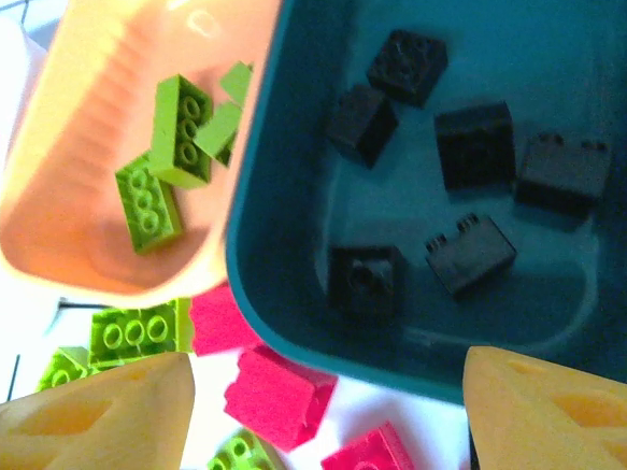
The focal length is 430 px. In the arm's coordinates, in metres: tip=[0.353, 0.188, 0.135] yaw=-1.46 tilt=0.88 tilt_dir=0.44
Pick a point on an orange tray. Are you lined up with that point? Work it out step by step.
Orange tray: at (151, 17)
Going straight down, the gripper lands at: (386, 372)
Error right in the picture ≈ -0.172 m
Error up in the picture ≈ 0.254 m
Picture right, in the arm's axes = (cos(yaw), sin(yaw)) = (cos(-1.46), sin(-1.46)) = (0.111, -0.994)
Picture up, in the arm's axes = (-sin(yaw), cos(yaw)) = (0.994, 0.111)
Move = error right × picture right + error up × picture up = -0.172 × (0.111, -0.994) + 0.254 × (0.994, 0.111) = (0.233, 0.199) m
New position = tip + move = (0.353, 0.188) + (0.233, 0.199) = (0.586, 0.387) m
Distance to move = √(0.233² + 0.199²) = 0.306 m
Lined up (within 0.02 m)? 0.306 ≥ 0.02, so no
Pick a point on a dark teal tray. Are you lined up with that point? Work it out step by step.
Dark teal tray: at (555, 34)
Going straight down, the gripper lands at: (386, 372)
Error right in the picture ≈ 0.086 m
Error up in the picture ≈ 0.160 m
Picture right, in the arm's axes = (cos(yaw), sin(yaw)) = (cos(-1.46), sin(-1.46)) = (0.111, -0.994)
Picture up, in the arm's axes = (-sin(yaw), cos(yaw)) = (0.994, 0.111)
Move = error right × picture right + error up × picture up = 0.086 × (0.111, -0.994) + 0.160 × (0.994, 0.111) = (0.169, -0.068) m
New position = tip + move = (0.353, 0.188) + (0.169, -0.068) = (0.522, 0.120) m
Distance to move = √(0.169² + (-0.068)²) = 0.182 m
Lined up (within 0.02 m)? 0.182 ≥ 0.02, so no
